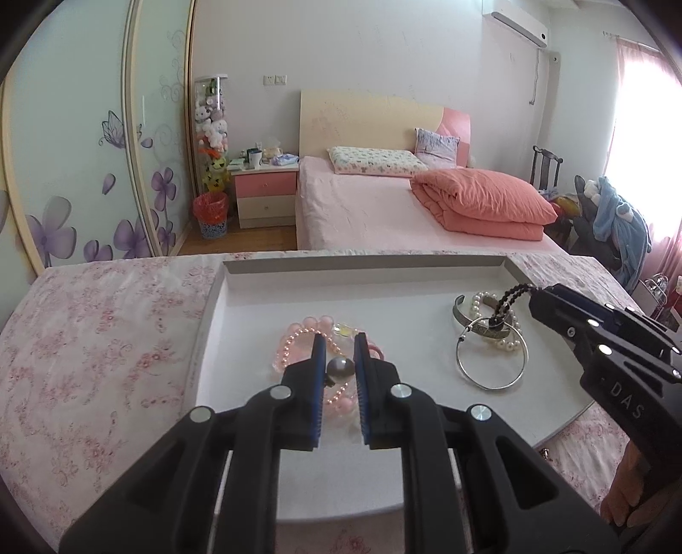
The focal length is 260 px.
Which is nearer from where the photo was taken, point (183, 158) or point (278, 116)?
point (183, 158)

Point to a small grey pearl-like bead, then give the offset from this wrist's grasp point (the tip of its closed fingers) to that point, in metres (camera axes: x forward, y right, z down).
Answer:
(340, 367), offset (-0.015, 0.000, 0.007)

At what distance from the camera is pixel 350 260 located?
251 millimetres

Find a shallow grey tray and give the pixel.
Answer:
[426, 263]

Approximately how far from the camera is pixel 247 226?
1827 millimetres

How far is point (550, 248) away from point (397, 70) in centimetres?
171.8

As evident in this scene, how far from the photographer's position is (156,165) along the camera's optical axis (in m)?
1.161

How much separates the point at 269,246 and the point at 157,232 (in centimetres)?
73.9

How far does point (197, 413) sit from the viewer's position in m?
0.059

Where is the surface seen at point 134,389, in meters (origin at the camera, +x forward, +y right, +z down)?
(0.144, -0.160, 0.087)

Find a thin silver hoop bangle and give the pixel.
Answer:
[490, 362]

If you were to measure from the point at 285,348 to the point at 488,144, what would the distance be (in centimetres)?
277.6

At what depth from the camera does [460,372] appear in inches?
7.29

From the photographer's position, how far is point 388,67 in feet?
5.075

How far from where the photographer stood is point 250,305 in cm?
22.8

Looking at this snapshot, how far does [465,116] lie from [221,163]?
2.072 meters

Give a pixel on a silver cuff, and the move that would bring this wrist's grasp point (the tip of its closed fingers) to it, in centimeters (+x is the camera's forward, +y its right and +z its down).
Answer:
[457,313], offset (9.7, 11.0, -0.1)

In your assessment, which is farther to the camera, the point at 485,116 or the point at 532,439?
the point at 485,116

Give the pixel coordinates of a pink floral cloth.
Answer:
(98,341)

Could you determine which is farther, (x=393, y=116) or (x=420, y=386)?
(x=393, y=116)

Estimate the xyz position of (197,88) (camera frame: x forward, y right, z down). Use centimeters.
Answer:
(129.4, -102.1, -135.2)

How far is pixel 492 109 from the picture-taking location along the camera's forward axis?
1822mm
